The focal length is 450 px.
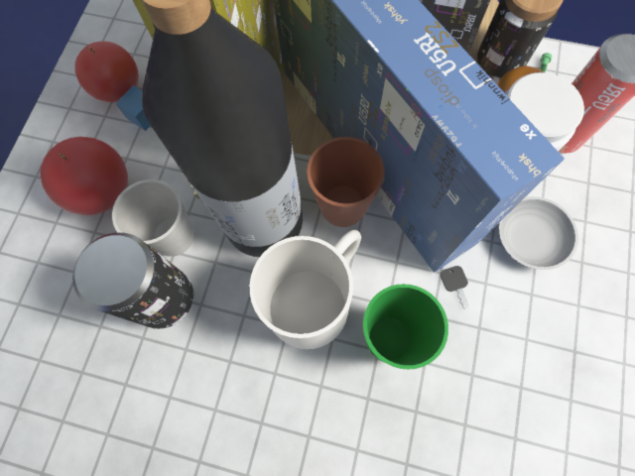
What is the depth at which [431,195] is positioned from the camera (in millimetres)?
382

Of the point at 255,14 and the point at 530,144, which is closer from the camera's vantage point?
the point at 530,144

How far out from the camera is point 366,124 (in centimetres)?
42.1

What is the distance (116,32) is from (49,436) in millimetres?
486

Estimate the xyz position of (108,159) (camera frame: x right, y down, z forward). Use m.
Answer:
(-0.214, -0.081, 0.464)

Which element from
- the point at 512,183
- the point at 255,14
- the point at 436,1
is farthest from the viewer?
the point at 436,1

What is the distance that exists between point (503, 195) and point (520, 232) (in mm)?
218

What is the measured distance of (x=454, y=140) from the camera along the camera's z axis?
307 millimetres

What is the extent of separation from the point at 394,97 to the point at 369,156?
10.1 cm

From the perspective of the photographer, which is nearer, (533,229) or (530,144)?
(530,144)

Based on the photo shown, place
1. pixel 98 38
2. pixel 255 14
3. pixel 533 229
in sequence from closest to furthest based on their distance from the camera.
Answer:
pixel 255 14, pixel 533 229, pixel 98 38

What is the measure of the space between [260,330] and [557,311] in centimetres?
30.5

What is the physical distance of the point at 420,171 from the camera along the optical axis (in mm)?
374

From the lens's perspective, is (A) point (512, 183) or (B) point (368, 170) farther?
(B) point (368, 170)

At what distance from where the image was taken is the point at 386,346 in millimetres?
454

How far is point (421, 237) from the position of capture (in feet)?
1.496

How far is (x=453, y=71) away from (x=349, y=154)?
15.1 centimetres

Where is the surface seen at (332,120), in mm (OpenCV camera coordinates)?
(17, -130, 500)

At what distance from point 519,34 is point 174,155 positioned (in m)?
0.394

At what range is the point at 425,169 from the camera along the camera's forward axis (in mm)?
364

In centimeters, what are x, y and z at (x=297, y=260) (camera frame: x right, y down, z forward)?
(-2.0, 2.1, 43.6)

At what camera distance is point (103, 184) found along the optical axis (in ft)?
1.506

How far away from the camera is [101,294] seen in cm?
35.7
